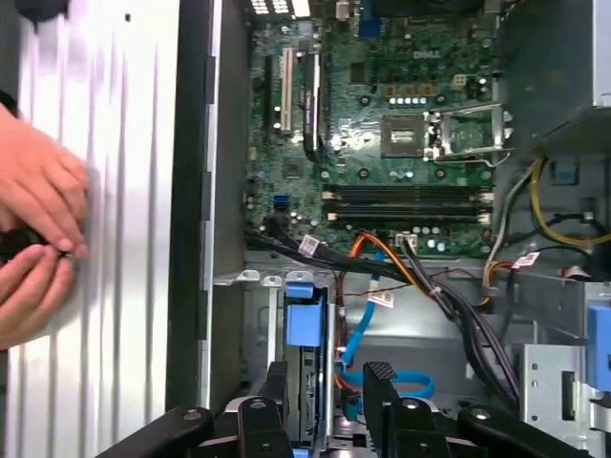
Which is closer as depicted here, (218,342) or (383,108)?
(218,342)

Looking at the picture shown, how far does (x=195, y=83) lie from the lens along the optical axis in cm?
24.2

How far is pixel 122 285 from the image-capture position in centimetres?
43.2

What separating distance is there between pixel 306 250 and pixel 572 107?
8.39 inches

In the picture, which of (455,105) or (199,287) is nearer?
(199,287)

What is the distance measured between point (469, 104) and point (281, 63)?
0.640 feet

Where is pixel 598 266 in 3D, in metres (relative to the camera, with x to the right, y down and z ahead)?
(0.276, 0.031, 0.350)

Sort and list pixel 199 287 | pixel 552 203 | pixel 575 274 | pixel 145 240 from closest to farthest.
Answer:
pixel 199 287 → pixel 575 274 → pixel 552 203 → pixel 145 240

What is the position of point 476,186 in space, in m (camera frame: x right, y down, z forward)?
(0.167, -0.045, 0.363)

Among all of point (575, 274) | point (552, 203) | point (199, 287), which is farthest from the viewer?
point (552, 203)

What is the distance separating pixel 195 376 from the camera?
237 millimetres

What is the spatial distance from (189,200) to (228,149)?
77mm

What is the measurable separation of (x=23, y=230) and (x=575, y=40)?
51.2 cm

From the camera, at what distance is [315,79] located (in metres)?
0.322

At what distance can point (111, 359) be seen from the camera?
430 mm

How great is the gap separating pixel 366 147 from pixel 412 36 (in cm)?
12.3

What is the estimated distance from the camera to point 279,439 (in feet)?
0.299

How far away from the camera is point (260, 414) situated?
0.104 meters

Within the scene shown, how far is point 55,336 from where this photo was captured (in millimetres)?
440

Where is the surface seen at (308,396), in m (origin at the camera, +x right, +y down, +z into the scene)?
(0.004, 0.107, 0.248)

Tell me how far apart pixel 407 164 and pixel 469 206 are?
72mm

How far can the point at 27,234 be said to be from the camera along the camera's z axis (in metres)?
0.394

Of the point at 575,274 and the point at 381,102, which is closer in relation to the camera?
the point at 575,274
